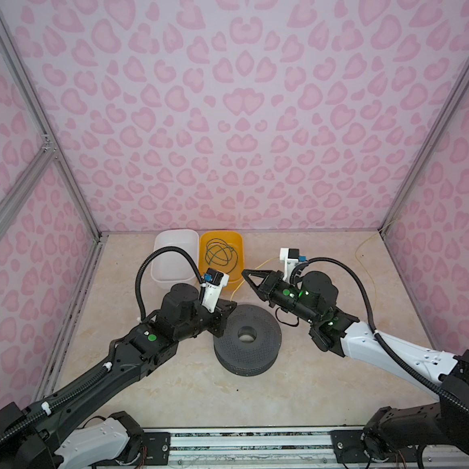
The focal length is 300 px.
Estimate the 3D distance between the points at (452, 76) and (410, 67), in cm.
12.4
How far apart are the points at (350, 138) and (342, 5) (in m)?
0.349
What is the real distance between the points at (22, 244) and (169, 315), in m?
0.559
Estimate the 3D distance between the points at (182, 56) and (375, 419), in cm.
100.4
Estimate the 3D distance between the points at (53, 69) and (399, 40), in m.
0.907
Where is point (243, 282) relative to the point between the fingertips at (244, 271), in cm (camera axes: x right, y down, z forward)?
-0.2, 2.6, -1.4
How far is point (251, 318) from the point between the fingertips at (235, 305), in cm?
17.3
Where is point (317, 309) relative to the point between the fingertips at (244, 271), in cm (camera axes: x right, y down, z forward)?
14.0, 7.1, -14.5
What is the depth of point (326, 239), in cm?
121.1
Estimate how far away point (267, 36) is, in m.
0.774
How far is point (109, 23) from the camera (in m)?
0.746
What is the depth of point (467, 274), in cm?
86.2
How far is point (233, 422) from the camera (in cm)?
79.4
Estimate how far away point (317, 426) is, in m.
0.791
